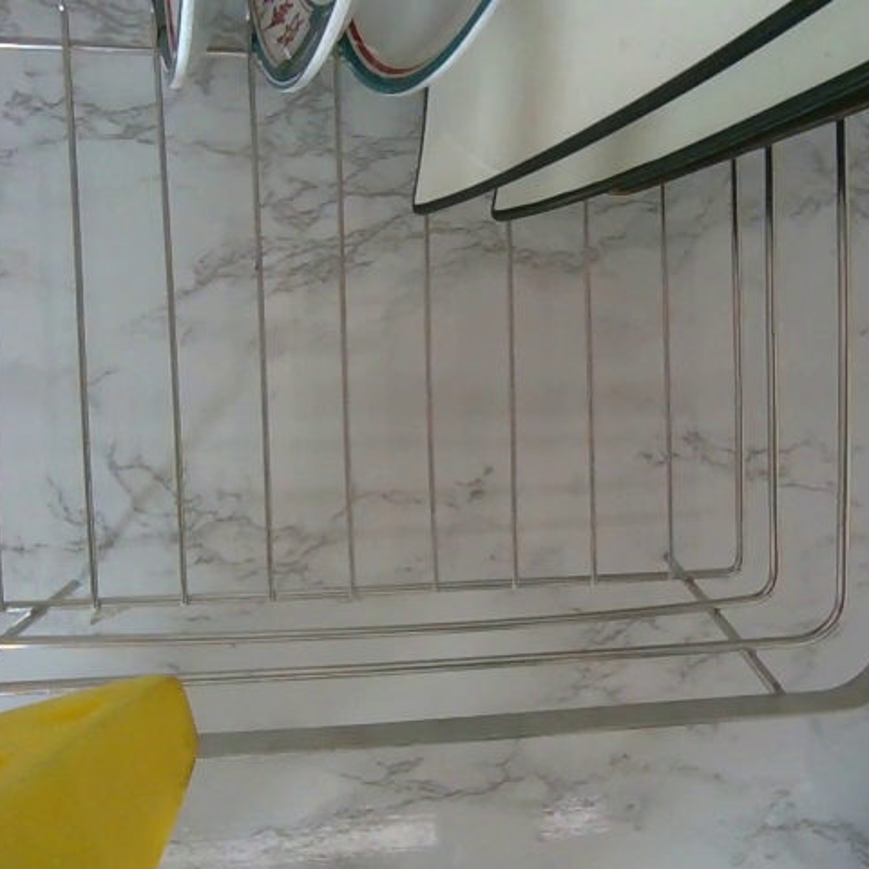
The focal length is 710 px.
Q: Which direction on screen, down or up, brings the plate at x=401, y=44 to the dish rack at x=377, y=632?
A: down
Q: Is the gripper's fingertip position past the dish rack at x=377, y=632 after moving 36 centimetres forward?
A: yes
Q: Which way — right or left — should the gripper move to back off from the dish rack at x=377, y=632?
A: right
